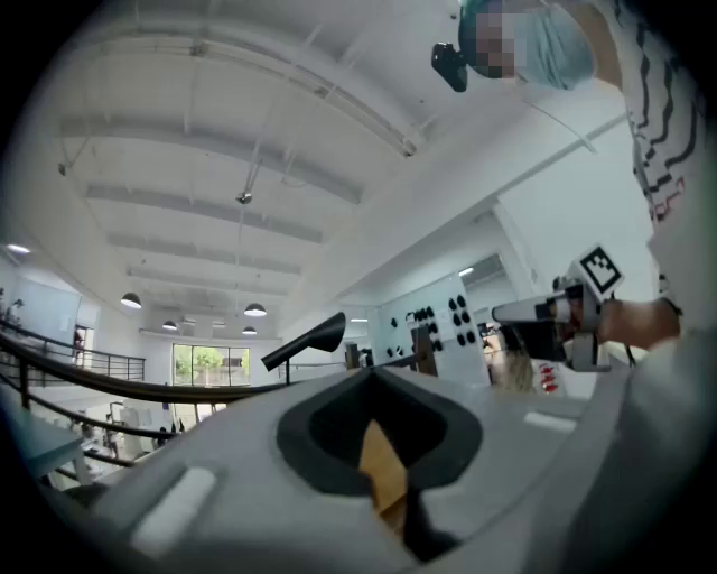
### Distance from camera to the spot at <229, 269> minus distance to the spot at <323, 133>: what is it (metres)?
Just about 2.77 metres.

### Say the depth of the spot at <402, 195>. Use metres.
I'd say 3.62 metres.

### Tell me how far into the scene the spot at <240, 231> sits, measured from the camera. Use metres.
I'd say 4.29 metres.

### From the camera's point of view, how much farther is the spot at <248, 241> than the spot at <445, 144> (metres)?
2.11 metres behind.

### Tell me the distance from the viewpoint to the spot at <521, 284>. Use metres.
Looks like 4.14 metres.

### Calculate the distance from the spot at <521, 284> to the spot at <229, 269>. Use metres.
The distance is about 10.28 metres.

